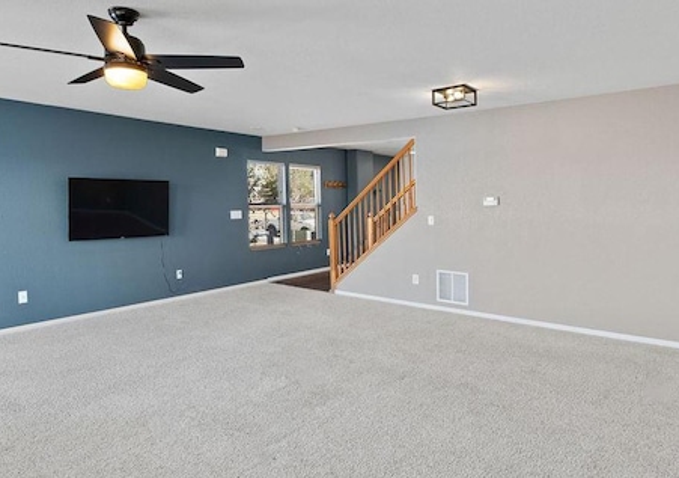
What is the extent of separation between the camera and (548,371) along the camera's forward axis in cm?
379

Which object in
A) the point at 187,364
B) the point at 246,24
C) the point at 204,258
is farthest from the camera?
the point at 204,258

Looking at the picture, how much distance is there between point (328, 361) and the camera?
3.91m

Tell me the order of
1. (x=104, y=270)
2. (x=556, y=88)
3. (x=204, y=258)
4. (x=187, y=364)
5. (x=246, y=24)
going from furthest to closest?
(x=204, y=258)
(x=104, y=270)
(x=556, y=88)
(x=187, y=364)
(x=246, y=24)

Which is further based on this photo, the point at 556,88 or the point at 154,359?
the point at 556,88

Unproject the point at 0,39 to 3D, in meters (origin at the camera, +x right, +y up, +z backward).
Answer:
(-2.18, 1.28, -2.82)

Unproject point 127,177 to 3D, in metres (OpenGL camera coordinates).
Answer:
(-2.62, 0.76, -5.56)

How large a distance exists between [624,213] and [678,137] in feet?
2.46

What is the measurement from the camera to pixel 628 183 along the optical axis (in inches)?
186

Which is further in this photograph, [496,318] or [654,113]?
[496,318]

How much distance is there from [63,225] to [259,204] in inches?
130

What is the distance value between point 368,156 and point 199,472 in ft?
26.8

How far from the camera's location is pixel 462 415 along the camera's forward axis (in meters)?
2.98

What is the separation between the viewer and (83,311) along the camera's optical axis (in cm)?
517

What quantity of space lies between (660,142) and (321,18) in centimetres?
346

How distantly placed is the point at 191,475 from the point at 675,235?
176 inches

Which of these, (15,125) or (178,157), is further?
(178,157)

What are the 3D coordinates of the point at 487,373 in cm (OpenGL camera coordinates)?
(110, -102, -373)

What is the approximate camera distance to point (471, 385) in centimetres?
348

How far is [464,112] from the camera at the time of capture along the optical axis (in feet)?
18.1

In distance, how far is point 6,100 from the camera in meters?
4.45

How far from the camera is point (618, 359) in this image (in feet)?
13.5

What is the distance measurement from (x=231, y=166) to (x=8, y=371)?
421 cm
